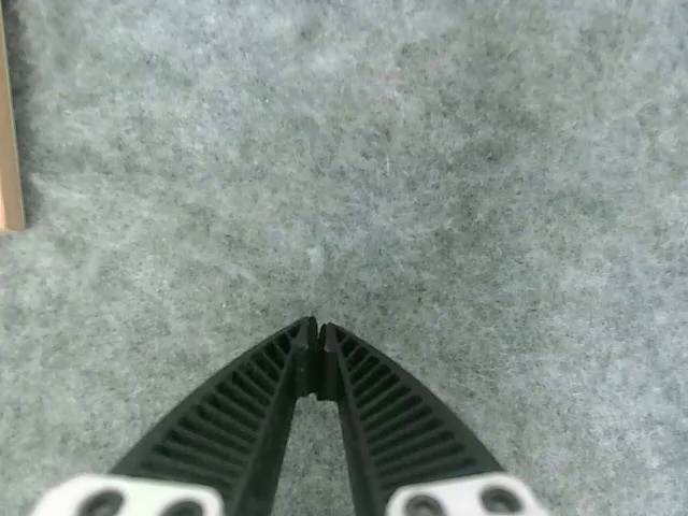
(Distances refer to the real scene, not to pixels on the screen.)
<question>Point (198, 60) to point (506, 382), how far?</question>
<answer>5.0 inches.</answer>
<question>distance camera point (23, 210)</question>
<answer>5.1 inches.</answer>
<question>distance camera point (506, 382)</question>
<answer>5.6 inches.</answer>
